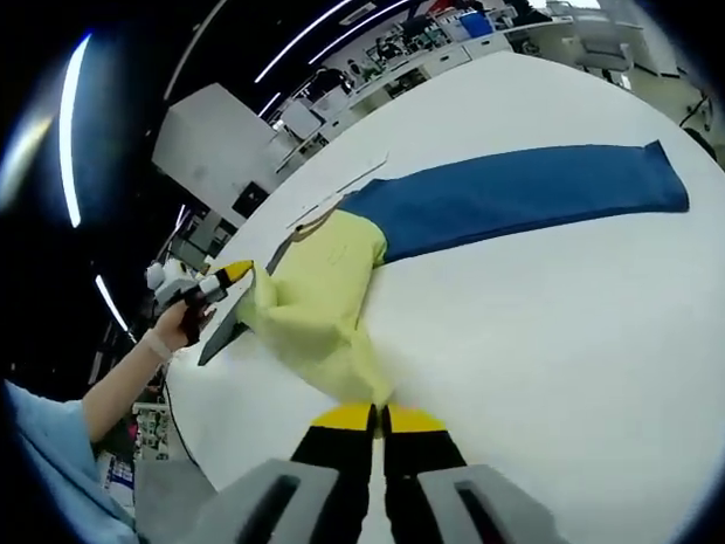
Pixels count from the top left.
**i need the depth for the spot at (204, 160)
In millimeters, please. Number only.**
2370

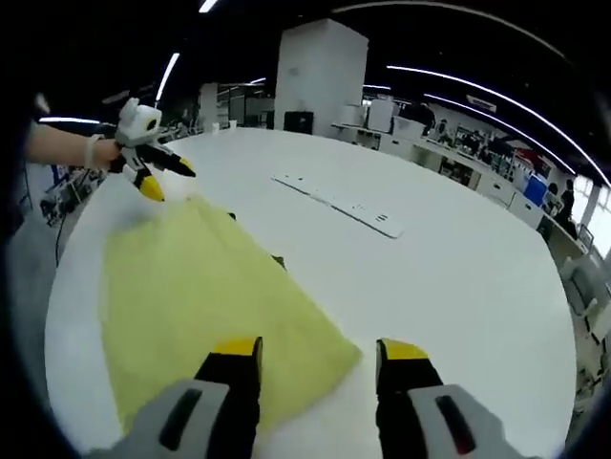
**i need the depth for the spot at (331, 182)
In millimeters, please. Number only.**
425

